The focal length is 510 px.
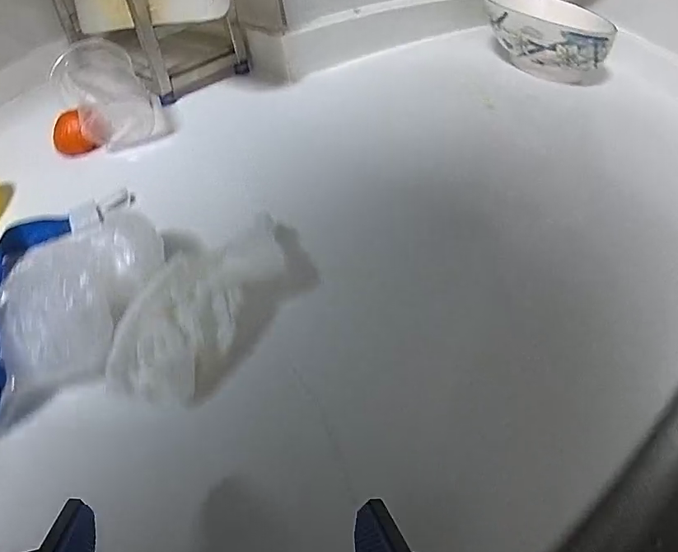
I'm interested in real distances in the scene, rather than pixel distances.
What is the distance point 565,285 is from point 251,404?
5.98 inches

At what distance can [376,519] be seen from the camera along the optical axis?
0.101 meters

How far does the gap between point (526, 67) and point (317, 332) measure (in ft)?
1.093

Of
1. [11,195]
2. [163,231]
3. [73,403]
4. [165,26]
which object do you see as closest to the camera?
[73,403]

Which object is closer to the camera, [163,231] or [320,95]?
[163,231]

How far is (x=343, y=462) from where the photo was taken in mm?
162

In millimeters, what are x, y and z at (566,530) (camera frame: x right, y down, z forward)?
(81, 78, 143)

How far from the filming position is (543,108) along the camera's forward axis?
35.1 cm

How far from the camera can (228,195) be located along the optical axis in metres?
0.271

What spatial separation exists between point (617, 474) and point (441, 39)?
419mm

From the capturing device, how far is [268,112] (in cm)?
34.0

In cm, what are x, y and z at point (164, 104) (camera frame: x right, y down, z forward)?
(-12.7, -13.9, 36.6)

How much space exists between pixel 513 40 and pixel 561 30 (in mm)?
46

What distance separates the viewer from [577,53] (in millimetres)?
352

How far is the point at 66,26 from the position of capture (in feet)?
1.461

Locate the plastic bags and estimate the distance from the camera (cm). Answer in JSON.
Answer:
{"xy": [139, 303], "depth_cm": 17.6}

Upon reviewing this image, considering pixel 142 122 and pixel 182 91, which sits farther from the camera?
pixel 182 91

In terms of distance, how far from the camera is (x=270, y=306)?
21.2 centimetres

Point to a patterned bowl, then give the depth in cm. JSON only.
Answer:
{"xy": [550, 35], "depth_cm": 34.4}
